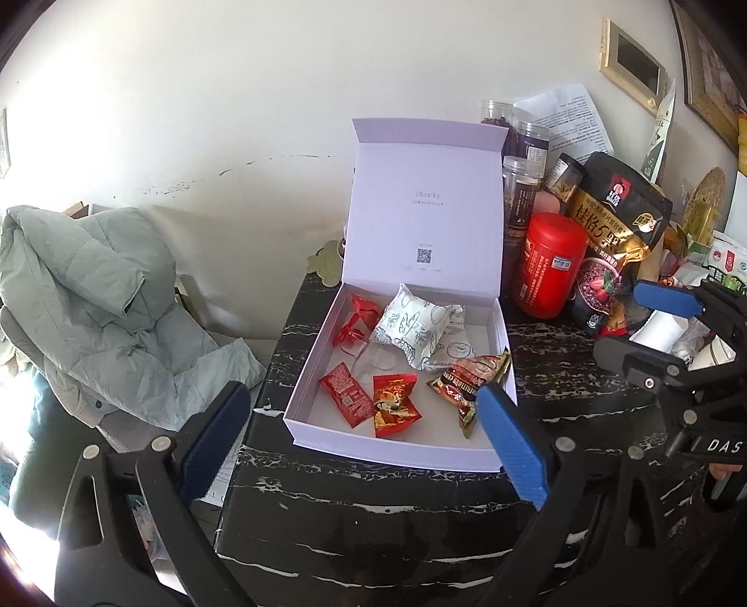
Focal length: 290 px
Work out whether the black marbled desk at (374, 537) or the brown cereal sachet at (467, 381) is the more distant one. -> the brown cereal sachet
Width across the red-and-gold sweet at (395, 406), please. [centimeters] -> 4.4 centimeters
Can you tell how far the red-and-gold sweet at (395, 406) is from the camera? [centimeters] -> 28.7 centimeters
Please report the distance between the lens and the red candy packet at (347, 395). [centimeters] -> 31.3 centimeters
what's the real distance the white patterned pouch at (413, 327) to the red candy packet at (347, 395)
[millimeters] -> 107 millimeters
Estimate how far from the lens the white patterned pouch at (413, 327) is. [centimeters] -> 31.0 centimeters
